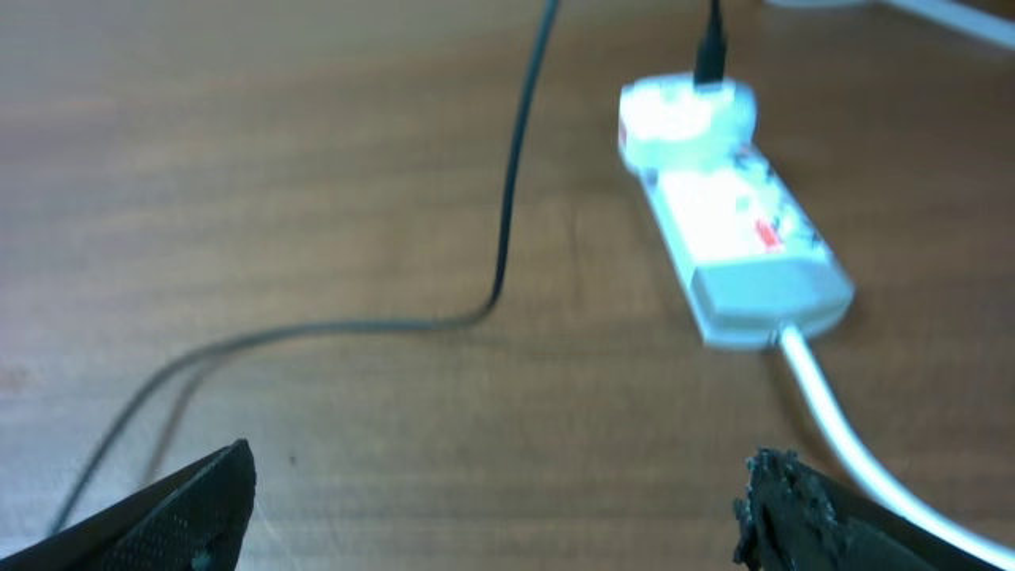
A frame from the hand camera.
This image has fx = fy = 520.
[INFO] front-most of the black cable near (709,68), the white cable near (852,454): white cable
